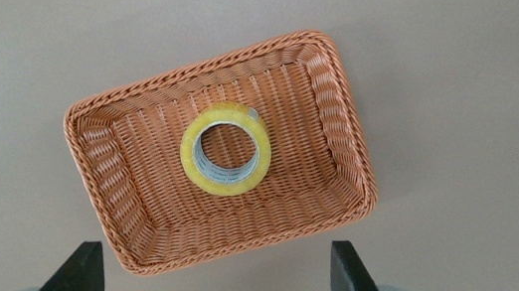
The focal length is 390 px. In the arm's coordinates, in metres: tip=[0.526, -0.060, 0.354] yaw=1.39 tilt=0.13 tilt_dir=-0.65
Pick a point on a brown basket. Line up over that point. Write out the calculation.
Brown basket: at (163, 224)
Spot straight below the gripper: (250, 97)
Gap right in the picture ≈ -0.126 m
Gap up in the picture ≈ -0.182 m
Picture right, in the arm's axes = (cos(yaw), sin(yaw)) = (cos(1.39), sin(1.39)) = (0.180, 0.984)
Picture up, in the arm's axes = (-sin(yaw), cos(yaw)) = (-0.984, 0.180)
Move = gap right × picture right + gap up × picture up = -0.126 × (0.180, 0.984) + (-0.182) × (-0.984, 0.180) = (0.156, -0.157) m
New position = tip + move = (0.526, -0.060) + (0.156, -0.157) = (0.682, -0.217) m
Distance to move = √(0.156² + (-0.157)²) = 0.221 m
Already lined up (within 0.02 m)? 0.221 ≥ 0.02, so no
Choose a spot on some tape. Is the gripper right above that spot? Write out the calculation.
Tape: at (218, 180)
Spot straight below the gripper: (250, 97)
Gap right in the picture ≈ -0.039 m
Gap up in the picture ≈ -0.096 m
Picture right, in the arm's axes = (cos(yaw), sin(yaw)) = (cos(1.39), sin(1.39)) = (0.180, 0.984)
Picture up, in the arm's axes = (-sin(yaw), cos(yaw)) = (-0.984, 0.180)
Move = gap right × picture right + gap up × picture up = -0.039 × (0.180, 0.984) + (-0.096) × (-0.984, 0.180) = (0.087, -0.056) m
New position = tip + move = (0.526, -0.060) + (0.087, -0.056) = (0.613, -0.116) m
Distance to move = √(0.087² + (-0.056)²) = 0.103 m
Lined up (within 0.02 m)? 0.103 ≥ 0.02, so no
